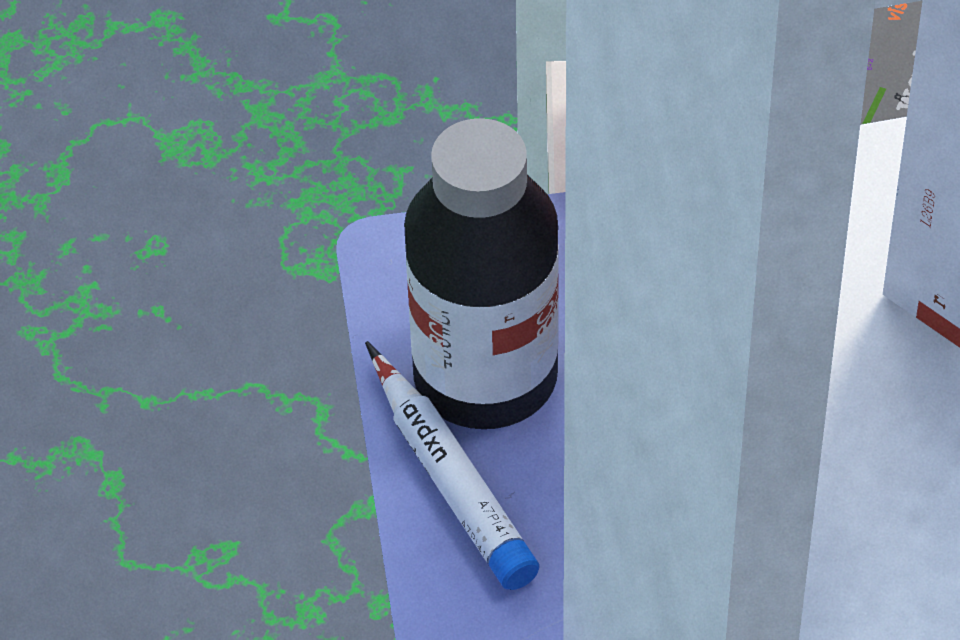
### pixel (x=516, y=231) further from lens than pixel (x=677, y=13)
Yes

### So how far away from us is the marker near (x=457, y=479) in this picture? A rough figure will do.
Approximately 103 centimeters

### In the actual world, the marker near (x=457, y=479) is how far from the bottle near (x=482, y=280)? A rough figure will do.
Approximately 7 centimeters

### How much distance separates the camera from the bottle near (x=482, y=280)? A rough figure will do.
Approximately 99 centimeters

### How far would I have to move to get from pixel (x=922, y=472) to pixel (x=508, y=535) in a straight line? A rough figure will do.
Approximately 30 centimeters

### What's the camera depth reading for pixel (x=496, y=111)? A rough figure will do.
Approximately 205 centimeters

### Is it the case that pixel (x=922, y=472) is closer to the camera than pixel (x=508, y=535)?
Yes

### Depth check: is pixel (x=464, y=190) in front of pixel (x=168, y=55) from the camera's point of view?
Yes

